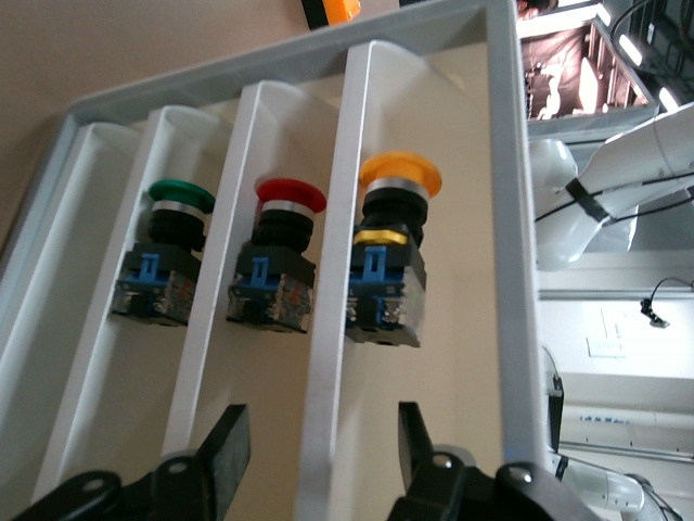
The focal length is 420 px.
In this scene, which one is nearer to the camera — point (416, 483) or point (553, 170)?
point (416, 483)

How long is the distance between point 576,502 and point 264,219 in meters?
0.17

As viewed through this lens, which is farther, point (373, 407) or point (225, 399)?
point (373, 407)

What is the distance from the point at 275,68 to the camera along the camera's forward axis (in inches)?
8.86

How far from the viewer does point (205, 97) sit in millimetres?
247

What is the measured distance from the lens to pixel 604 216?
674 millimetres

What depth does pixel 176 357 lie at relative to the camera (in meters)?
0.24

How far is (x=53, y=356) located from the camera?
245mm

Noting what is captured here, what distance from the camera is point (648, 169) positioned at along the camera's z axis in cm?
61.5

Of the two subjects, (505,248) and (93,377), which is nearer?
(505,248)

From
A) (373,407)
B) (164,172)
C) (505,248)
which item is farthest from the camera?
(164,172)

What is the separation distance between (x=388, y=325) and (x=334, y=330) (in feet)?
0.07

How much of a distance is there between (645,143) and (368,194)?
62.3cm

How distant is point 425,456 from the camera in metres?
0.12

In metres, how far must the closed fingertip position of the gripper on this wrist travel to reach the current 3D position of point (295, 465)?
0.07

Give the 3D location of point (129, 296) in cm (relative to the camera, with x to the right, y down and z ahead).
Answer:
(-11.2, 1.6, 21.3)

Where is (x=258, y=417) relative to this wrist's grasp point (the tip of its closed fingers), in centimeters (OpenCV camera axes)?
(-3.5, 1.3, 4.2)

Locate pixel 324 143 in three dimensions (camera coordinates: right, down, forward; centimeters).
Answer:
(-1.5, -7.3, 25.2)

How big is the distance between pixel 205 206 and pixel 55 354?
12.7cm

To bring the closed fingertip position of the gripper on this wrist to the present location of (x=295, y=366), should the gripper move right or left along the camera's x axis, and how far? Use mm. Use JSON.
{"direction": "left", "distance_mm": 20}

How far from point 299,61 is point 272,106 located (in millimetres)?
29

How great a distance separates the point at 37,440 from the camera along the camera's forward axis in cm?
23.4

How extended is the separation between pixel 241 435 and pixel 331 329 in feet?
0.16

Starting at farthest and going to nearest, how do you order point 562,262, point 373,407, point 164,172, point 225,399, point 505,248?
1. point 562,262
2. point 164,172
3. point 373,407
4. point 225,399
5. point 505,248

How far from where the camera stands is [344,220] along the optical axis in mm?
172

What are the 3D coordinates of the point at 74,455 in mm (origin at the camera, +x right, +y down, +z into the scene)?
(-126, 87, 190)

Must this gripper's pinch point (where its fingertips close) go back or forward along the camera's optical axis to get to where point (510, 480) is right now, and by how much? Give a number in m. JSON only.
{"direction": "back", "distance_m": 0.062}
